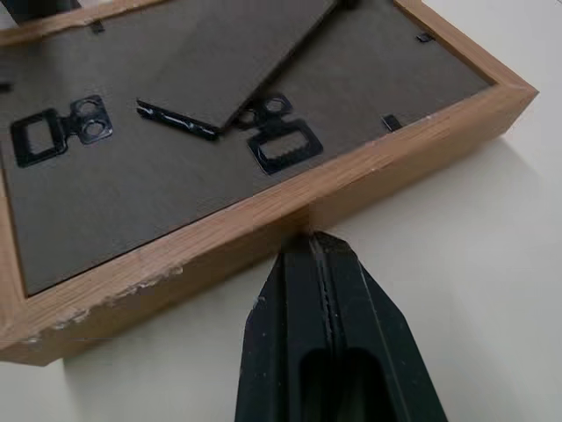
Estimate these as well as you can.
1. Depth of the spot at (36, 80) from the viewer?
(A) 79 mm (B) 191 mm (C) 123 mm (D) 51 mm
(C) 123 mm
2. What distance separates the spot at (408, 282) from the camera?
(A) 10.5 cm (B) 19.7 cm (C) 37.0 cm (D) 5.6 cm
(A) 10.5 cm
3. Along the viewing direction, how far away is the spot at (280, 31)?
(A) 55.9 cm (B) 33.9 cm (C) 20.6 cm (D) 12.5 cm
(D) 12.5 cm
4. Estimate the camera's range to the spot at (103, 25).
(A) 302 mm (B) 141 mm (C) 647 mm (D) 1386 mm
(B) 141 mm
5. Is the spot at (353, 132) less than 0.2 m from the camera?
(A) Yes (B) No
(A) Yes
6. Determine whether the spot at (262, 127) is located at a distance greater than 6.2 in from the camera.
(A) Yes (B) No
(B) No
